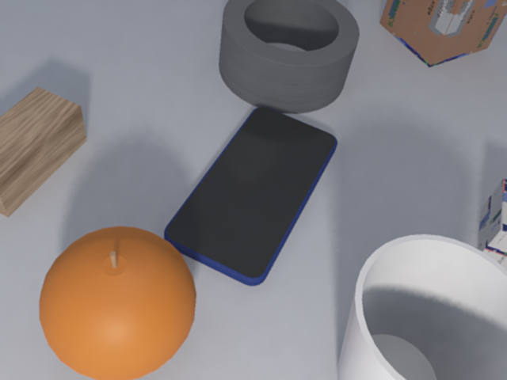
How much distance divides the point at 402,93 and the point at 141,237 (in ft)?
0.949

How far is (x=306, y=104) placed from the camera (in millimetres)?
423

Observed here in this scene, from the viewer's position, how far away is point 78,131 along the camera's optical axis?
0.369 m

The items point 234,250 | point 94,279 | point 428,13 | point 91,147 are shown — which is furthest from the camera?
point 428,13

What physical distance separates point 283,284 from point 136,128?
162 mm

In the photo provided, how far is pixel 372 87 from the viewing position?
461 mm

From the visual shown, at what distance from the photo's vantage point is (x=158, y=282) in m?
0.247

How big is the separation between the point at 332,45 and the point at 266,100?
65 millimetres

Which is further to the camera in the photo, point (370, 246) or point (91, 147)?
point (91, 147)

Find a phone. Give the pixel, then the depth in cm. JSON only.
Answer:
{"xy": [252, 195], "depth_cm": 36.0}

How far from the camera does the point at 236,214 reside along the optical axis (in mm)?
348

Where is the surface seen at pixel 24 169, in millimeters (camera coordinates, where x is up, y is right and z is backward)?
(13, -141, -330)

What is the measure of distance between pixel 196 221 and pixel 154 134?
0.090m

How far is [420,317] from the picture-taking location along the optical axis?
0.296 m

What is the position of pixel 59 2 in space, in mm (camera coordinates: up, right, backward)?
(169, -175, -484)

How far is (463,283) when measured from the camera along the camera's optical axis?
0.882 feet

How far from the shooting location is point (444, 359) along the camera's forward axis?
29.3cm

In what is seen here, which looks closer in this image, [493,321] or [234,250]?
[493,321]
